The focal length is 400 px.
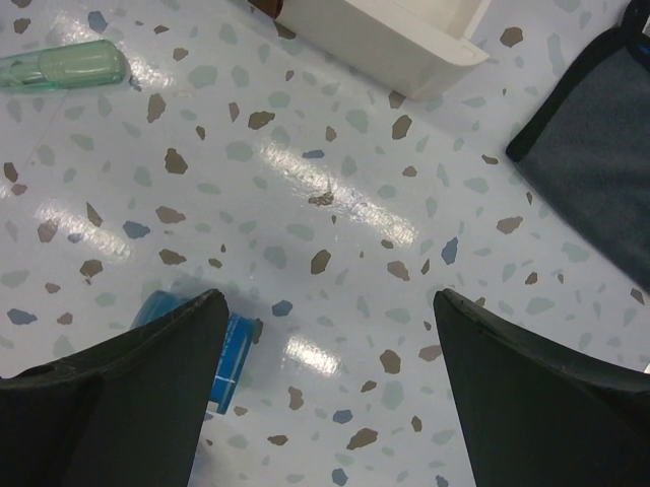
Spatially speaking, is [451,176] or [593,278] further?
[593,278]

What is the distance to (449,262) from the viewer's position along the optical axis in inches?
12.45

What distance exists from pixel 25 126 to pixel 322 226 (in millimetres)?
219

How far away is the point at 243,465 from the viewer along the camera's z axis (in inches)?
12.26

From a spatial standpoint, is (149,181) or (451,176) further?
(451,176)

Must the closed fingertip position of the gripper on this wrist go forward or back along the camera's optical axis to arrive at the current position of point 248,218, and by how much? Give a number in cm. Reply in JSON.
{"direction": "forward", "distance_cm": 14.7}

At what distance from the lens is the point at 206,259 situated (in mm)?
296

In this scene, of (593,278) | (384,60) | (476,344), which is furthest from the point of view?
(593,278)

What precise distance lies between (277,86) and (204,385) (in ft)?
0.764

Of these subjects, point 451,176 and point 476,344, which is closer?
point 476,344

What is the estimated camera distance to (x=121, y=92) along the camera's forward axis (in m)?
0.280

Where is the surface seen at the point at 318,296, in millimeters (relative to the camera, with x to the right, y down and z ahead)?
(-11, 36, 307)

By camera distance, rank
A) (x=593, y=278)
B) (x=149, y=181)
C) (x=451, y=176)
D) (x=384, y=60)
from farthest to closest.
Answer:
(x=593, y=278)
(x=451, y=176)
(x=149, y=181)
(x=384, y=60)

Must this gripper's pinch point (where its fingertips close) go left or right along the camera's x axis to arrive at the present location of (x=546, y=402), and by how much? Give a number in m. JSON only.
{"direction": "right", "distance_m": 0.040}

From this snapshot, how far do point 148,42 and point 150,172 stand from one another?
0.092 m

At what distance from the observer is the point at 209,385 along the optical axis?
0.424 feet

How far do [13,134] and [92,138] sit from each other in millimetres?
52

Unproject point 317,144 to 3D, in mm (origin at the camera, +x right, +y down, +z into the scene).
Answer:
(-12, -78, 298)

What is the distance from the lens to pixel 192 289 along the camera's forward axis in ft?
0.973

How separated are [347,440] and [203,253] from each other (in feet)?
0.613

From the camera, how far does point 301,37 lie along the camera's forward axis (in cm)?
29.1

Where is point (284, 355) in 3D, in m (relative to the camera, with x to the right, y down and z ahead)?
(-0.037, 0.082, 0.308)

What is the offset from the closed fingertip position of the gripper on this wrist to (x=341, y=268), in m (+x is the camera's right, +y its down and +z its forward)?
(0.008, -0.004, 0.158)

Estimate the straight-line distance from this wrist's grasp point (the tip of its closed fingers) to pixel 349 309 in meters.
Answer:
0.164

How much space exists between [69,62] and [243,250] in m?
0.170

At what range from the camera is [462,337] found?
0.119 metres

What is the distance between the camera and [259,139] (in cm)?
29.3
